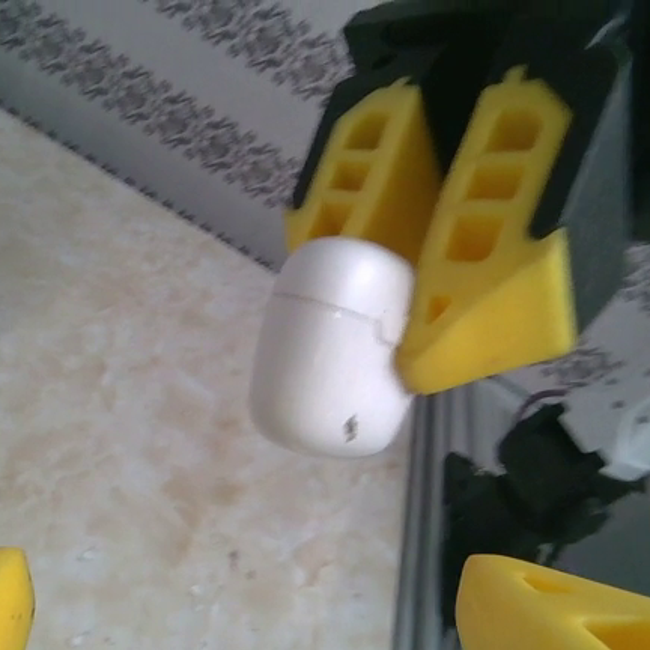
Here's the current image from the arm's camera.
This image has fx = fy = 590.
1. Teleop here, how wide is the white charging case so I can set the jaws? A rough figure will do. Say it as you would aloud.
three centimetres
